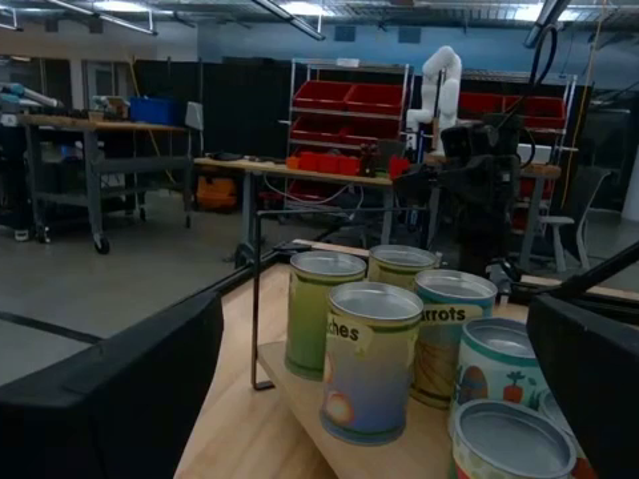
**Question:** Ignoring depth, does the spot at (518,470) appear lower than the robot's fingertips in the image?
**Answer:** Yes.

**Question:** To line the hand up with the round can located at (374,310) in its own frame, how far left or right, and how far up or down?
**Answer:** Right by 0.8 centimeters and down by 8.7 centimeters.

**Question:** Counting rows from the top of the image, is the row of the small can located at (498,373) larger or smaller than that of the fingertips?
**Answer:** Larger.

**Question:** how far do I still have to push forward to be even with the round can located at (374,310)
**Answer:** Approximately 16.4 centimeters.

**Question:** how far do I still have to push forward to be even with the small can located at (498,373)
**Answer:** Approximately 13.7 centimeters.

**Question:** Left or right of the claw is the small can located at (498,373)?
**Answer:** Right.

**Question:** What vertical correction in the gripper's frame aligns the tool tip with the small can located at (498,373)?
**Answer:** Down by 11.8 centimeters.

